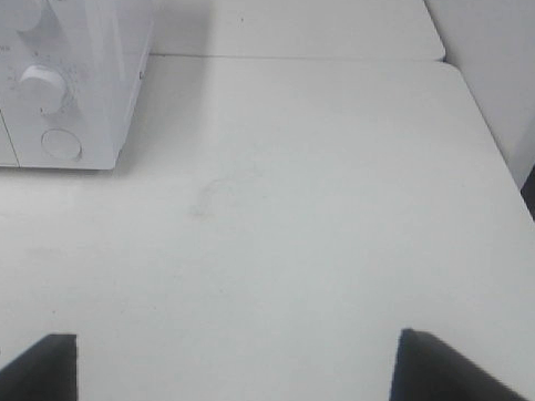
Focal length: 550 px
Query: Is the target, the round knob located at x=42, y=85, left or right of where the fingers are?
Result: Left
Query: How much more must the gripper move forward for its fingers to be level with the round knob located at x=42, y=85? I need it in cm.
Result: About 35.7 centimetres
